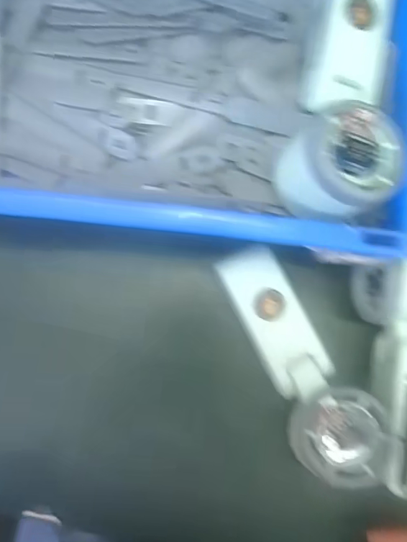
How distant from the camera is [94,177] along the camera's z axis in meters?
0.270

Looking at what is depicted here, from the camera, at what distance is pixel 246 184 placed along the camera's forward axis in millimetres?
277

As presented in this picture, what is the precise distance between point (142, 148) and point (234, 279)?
4.02 inches

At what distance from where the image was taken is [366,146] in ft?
0.803

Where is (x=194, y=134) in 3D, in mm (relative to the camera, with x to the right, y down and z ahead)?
(-5, -83, 275)

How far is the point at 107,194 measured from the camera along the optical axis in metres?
0.270

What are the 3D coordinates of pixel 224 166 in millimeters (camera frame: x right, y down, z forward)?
(13, -63, 275)

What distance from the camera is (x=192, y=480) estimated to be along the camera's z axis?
37.4 centimetres

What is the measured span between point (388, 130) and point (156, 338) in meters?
0.246

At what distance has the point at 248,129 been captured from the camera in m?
0.278

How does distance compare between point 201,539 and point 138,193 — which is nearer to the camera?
point 138,193

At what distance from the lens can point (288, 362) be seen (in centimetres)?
29.7

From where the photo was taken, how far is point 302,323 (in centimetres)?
30.2

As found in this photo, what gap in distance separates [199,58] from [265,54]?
0.138 ft

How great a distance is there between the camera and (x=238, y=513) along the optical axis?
0.369 meters

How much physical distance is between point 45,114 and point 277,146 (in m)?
0.142

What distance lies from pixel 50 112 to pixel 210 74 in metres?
0.100

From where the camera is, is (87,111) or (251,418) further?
(251,418)

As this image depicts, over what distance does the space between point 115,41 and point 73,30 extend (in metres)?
0.028

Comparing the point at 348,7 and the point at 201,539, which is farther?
the point at 201,539

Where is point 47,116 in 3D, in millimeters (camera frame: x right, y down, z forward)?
(-94, -93, 276)
